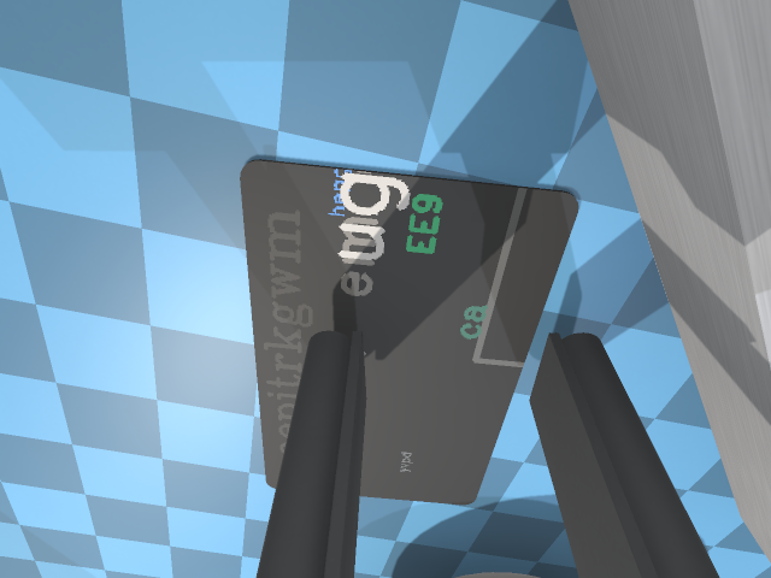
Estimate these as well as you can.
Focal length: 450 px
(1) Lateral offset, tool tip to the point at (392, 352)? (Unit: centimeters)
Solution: left by 1.1 centimeters
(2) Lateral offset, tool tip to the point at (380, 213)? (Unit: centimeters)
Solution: left by 1.3 centimeters
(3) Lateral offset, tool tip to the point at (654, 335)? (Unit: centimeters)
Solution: right by 3.9 centimeters
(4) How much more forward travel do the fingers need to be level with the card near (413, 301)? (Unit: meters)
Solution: 0.007 meters
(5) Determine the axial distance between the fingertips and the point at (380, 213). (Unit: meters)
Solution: 0.009 meters
